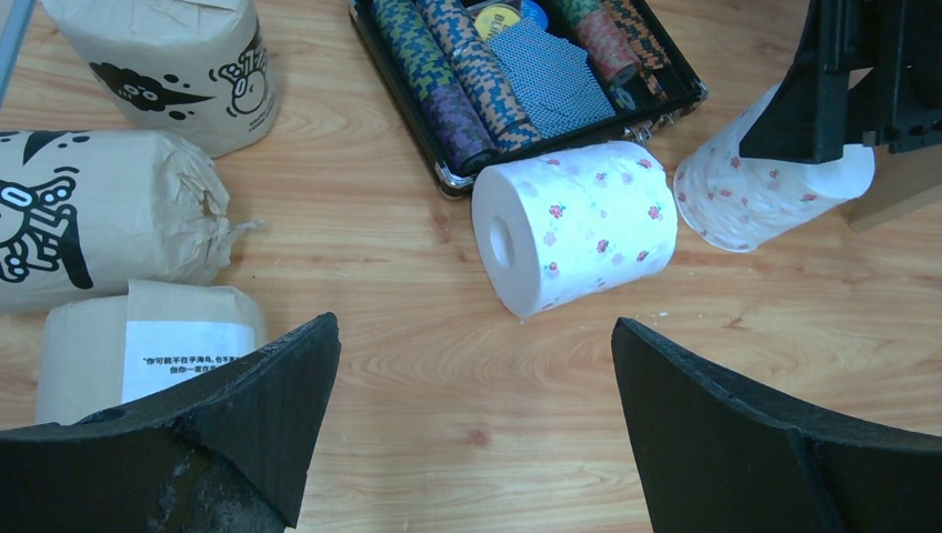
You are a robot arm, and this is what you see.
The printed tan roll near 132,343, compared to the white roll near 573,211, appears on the left side in the image.
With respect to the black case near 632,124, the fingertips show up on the left side of the frame.
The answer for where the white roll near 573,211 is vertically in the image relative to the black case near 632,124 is down.
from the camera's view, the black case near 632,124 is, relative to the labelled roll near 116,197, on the right.
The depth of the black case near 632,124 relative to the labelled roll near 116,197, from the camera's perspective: farther.
